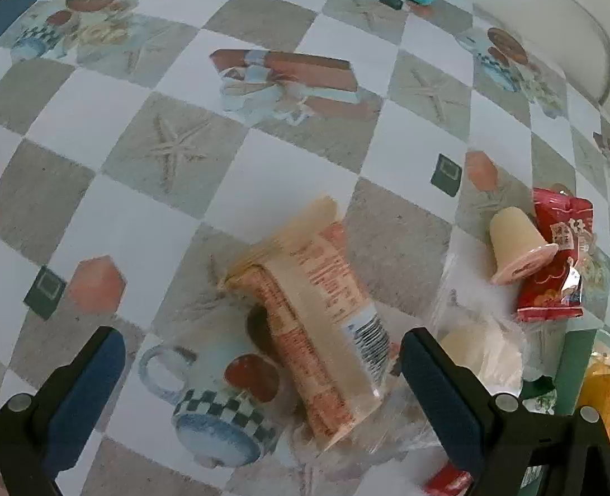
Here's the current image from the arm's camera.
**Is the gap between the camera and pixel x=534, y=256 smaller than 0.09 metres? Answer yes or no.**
no

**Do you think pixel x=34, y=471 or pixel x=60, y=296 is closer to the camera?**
pixel x=34, y=471

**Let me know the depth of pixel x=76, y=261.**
0.147 metres

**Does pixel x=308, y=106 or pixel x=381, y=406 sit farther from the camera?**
pixel x=308, y=106

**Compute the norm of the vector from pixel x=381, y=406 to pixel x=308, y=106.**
0.173 metres

